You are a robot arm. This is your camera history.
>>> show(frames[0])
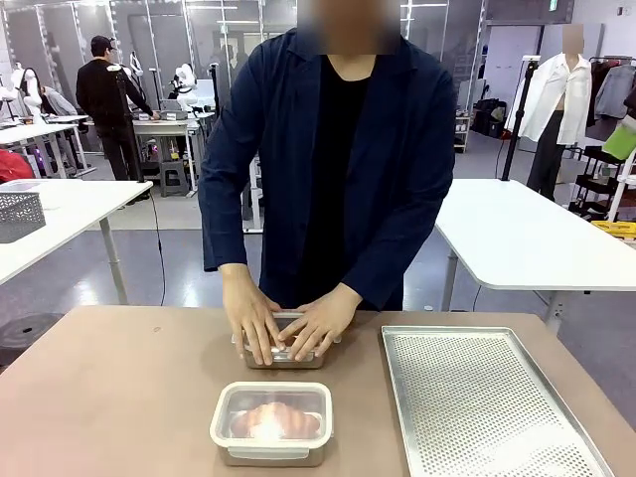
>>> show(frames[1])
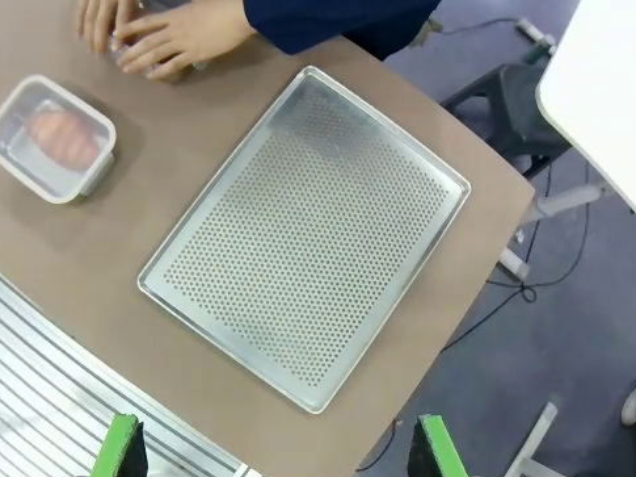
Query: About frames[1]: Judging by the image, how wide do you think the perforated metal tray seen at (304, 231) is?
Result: around 30.9 cm
